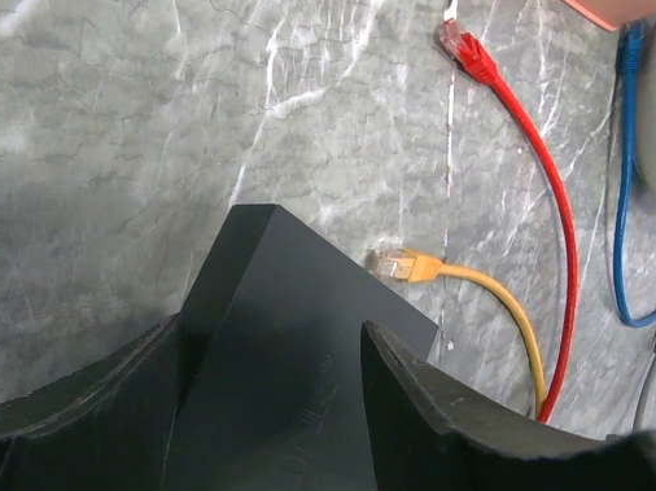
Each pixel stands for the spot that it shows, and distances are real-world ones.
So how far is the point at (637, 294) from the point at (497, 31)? 29.7 cm
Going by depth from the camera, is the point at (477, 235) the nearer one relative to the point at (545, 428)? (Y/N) N
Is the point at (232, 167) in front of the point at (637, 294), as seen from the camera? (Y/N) Y
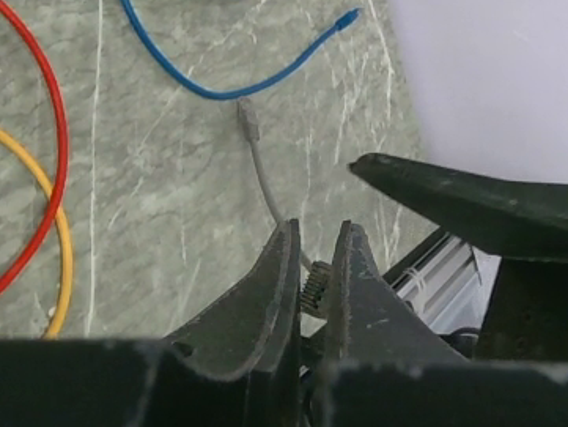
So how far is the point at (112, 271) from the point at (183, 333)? 37.2 cm
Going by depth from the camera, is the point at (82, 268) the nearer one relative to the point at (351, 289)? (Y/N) N
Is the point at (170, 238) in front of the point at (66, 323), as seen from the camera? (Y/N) N
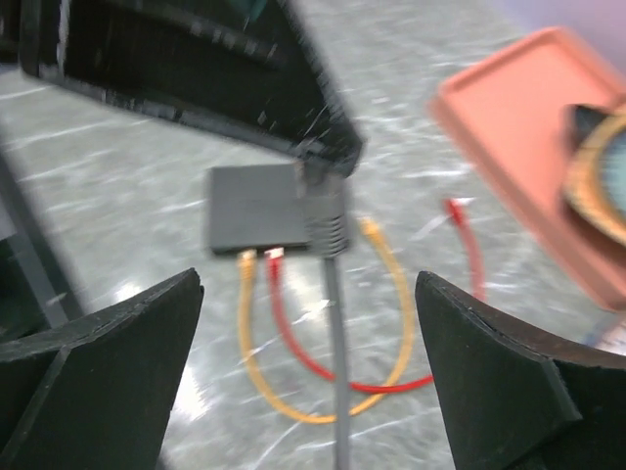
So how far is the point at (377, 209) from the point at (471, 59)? 29.1 cm
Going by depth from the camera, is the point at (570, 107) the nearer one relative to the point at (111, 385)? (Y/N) N
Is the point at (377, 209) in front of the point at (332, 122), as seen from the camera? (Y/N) N
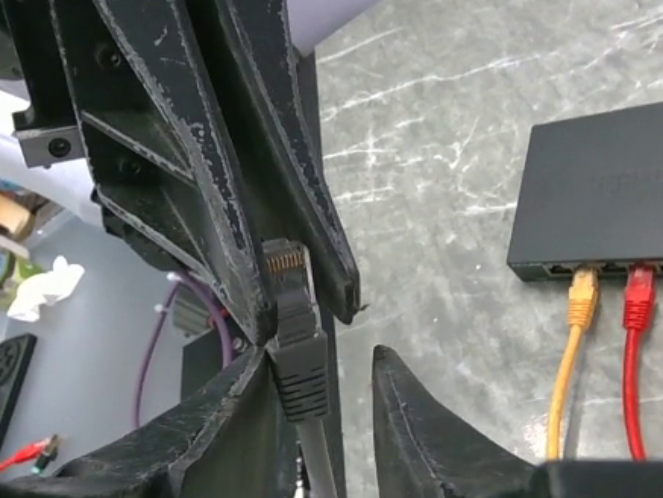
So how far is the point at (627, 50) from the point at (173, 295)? 43.4 cm
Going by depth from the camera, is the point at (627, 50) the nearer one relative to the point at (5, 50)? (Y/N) N
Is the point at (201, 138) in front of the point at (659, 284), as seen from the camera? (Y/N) Y
